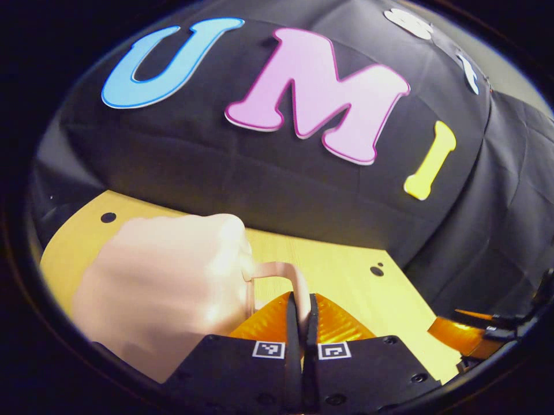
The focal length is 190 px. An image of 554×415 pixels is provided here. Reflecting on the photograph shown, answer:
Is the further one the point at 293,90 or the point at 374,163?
the point at 374,163

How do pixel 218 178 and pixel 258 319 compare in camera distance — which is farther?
pixel 218 178

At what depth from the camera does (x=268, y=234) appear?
1.845ft

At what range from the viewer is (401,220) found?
0.54m

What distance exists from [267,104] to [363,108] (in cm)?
20.4

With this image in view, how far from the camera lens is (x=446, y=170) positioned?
0.43 m

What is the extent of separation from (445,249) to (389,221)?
40.2cm

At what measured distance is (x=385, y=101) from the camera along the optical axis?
308 millimetres

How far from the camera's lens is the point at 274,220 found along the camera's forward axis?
51.3 cm

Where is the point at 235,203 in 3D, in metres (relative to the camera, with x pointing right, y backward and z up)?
(-0.107, -0.468, 0.013)

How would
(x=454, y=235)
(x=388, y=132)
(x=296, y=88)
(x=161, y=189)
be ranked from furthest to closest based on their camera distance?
(x=454, y=235) → (x=161, y=189) → (x=388, y=132) → (x=296, y=88)

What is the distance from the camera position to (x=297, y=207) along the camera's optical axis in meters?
0.48

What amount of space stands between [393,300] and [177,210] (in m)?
0.70

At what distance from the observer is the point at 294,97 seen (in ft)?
1.00

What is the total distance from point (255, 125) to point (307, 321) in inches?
14.32

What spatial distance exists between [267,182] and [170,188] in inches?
10.17

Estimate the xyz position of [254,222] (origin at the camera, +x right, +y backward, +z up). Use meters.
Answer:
(-0.065, -0.519, -0.048)

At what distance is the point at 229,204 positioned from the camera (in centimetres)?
47.0

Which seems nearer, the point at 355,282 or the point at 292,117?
the point at 292,117

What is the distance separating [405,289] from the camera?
1.454ft

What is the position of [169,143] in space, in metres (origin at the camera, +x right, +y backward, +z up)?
(-0.245, -0.343, 0.158)

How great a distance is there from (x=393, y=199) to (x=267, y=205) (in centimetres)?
36.9

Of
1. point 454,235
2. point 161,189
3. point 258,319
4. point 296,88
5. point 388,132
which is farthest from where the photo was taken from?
point 454,235
